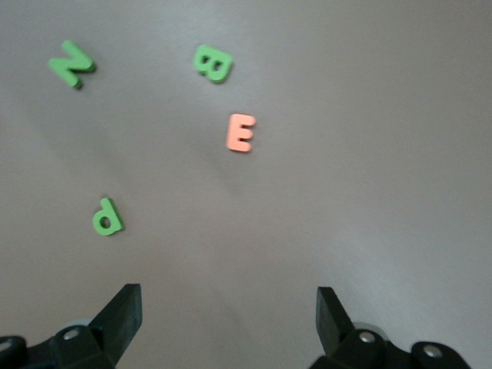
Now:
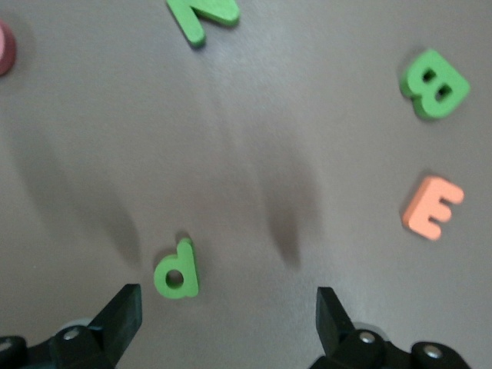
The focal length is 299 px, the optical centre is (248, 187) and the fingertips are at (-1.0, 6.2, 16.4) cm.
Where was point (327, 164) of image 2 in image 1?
[171, 128]
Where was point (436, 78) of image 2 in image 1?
[210, 59]
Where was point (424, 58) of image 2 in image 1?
[200, 51]
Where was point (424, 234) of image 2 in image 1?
[240, 150]
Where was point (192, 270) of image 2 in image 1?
[113, 213]
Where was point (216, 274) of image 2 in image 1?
[131, 214]
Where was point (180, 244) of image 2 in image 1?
[102, 201]
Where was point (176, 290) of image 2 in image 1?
[108, 228]
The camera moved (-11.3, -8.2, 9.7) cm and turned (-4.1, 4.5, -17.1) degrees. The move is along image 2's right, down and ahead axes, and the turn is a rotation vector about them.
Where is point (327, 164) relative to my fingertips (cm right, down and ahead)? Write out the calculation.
Same point in image 1: (171, 128)
Lens distortion: small
With the camera's turn undone = (171, 128) rotated by (4.1, -4.5, 17.1) degrees = (169, 80)
Parallax in x = 169 - 327 = -158 px
Pixels from centre = 169 - 248 = -79 px
Depth = (focal length · move right - pixels from centre · move ahead) / parallax = (299 · (-11.3) - (-79) · 9.7) / (-158) = (-3378.7 - (-766.3)) / (-158) = -2612.4 / (-158) = 16.5 cm
Right of the camera = (x - centre x) · depth / focal length = (327 - 248) · 16.5 / 299 = 4.4 cm
Down from the camera = (y - centre y) · depth / focal length = (164 - 187) · 16.5 / 299 = -1.3 cm
Offset = (right, down, depth) - fingertips = (4.4, -1.3, 16.5) - (-1.0, 6.2, 16.4) = (5.4, -7.5, 0.1) cm
If I closed now, would that point be between the fingertips? no
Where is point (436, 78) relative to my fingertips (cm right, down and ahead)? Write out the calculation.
Same point in image 1: (210, 59)
Lens distortion: small
With the camera's turn undone = (210, 59) rotated by (4.1, -4.5, 17.1) degrees = (229, 23)
Parallax in x = 229 - 436 = -207 px
Pixels from centre = 229 - 248 = -19 px
Depth = (focal length · move right - pixels from centre · move ahead) / parallax = (299 · (-11.3) - (-19) · 9.7) / (-207) = (-3378.7 - (-184.3)) / (-207) = -3194.4 / (-207) = 15.4 cm
Right of the camera ≈ 9.8 cm
Down from the camera ≈ -5.7 cm
Offset = (right, down, depth) - fingertips = (9.8, -5.7, 15.4) - (-1.0, 6.2, 16.4) = (10.8, -11.9, -1.0) cm
If I closed now, would that point be between the fingertips? no
